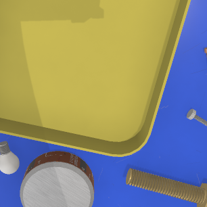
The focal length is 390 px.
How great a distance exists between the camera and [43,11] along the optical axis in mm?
409

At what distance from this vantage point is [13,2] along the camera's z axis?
0.405 m

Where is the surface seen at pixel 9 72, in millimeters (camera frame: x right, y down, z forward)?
(-104, -35, 430)

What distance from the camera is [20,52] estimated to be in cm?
42.3

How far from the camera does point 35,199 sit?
0.448 meters

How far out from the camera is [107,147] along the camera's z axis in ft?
1.459

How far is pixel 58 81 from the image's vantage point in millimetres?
435

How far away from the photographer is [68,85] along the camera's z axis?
437mm

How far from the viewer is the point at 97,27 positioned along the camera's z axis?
0.416m

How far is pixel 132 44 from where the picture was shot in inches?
16.67
